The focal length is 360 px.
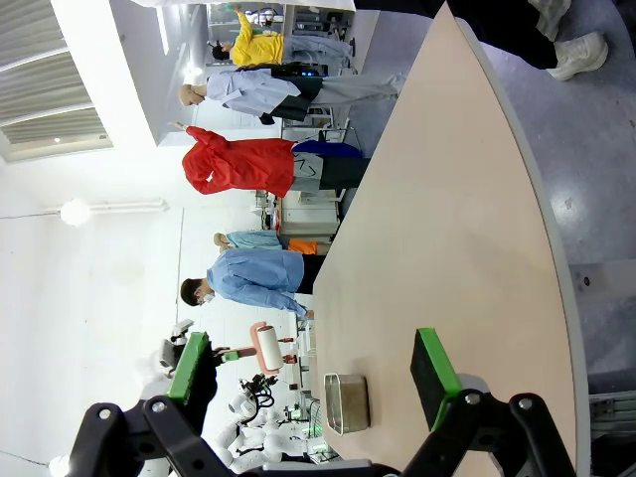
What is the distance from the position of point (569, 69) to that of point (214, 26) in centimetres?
625.3

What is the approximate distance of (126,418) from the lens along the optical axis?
0.09 m

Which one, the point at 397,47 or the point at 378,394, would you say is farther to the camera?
the point at 397,47

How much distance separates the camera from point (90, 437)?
71 mm

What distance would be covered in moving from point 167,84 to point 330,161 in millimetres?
3088

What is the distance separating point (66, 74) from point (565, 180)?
4976mm

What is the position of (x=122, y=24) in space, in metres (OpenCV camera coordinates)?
(-1.932, -2.151, 2.682)

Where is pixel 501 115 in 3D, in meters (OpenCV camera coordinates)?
(0.151, -0.107, 0.262)

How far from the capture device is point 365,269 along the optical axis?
67.5 centimetres

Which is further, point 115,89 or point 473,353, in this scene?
point 115,89

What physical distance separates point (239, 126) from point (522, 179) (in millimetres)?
4826

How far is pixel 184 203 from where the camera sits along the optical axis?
501.7 cm

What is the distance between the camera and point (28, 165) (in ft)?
12.56

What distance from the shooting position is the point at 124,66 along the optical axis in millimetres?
2962

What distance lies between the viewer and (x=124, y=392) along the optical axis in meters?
3.82

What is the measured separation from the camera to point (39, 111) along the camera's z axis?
146.31 inches

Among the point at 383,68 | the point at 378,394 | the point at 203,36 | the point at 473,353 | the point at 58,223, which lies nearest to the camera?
the point at 473,353

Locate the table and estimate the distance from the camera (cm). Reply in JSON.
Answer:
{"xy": [447, 199], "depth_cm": 36.2}
